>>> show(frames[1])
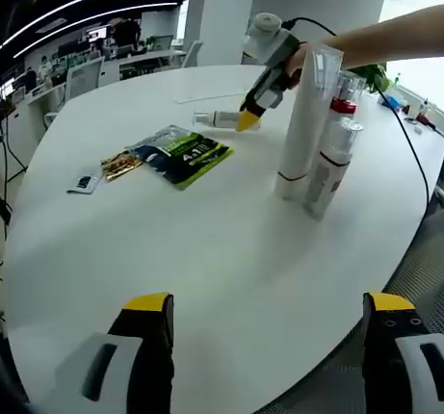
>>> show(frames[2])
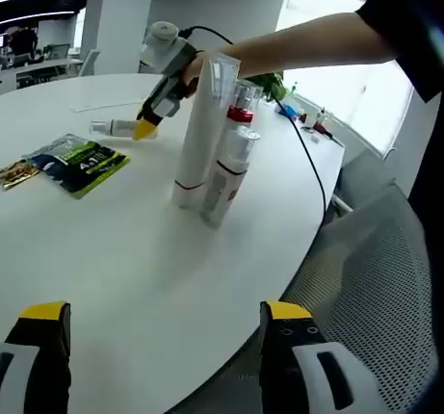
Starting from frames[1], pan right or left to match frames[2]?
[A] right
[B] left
A
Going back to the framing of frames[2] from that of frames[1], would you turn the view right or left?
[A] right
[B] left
A
